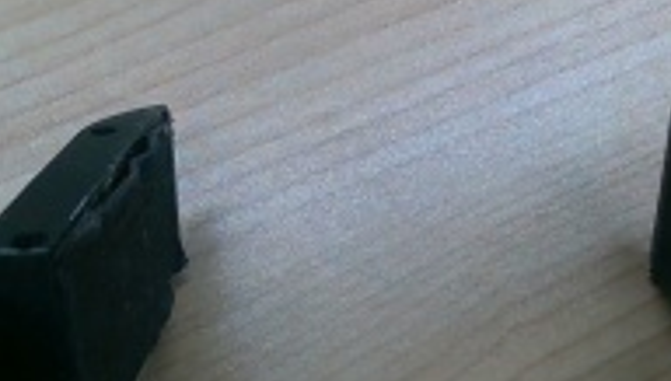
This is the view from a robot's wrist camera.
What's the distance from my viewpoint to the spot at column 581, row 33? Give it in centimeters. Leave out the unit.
12.4
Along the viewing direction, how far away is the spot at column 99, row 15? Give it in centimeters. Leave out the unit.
12.7
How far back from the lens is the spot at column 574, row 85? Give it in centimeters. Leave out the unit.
12.0
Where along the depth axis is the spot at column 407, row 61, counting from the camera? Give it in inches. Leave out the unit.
4.8
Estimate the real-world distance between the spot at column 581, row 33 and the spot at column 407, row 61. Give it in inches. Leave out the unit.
1.2
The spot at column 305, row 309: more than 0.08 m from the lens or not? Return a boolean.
true
